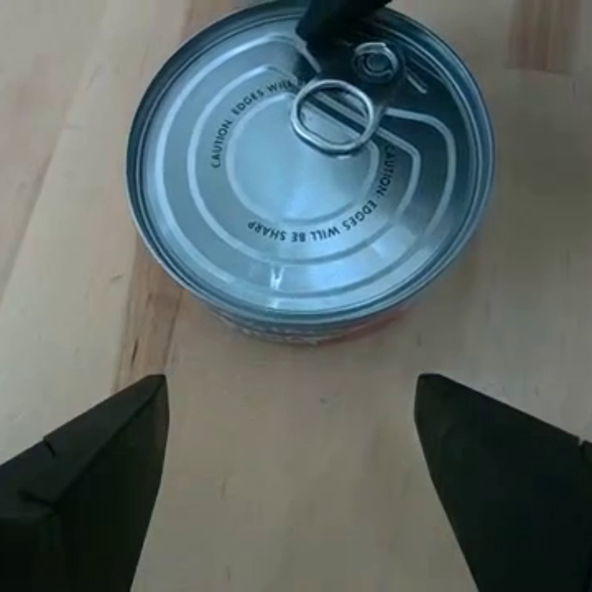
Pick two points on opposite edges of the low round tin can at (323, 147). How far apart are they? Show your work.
Real size ≈ 8.3 cm
Opposite edges: (184, 287), (435, 35)
Size in pixels = √((435 − 184)² + (287 − 35)²) = 356 px
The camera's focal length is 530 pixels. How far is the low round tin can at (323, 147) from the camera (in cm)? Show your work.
Distance from the camera = focal length × real size ÷ size in pixels = 530 × 8.3 ÷ 356 = 12.4 cm
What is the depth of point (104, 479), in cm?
7.0
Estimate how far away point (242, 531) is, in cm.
13.6
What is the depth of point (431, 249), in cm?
11.4
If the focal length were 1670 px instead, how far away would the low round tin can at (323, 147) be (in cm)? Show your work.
Distance from the camera = focal length × real size ÷ size in pixels = 1670 × 8.3 ÷ 356 = 38.9 cm
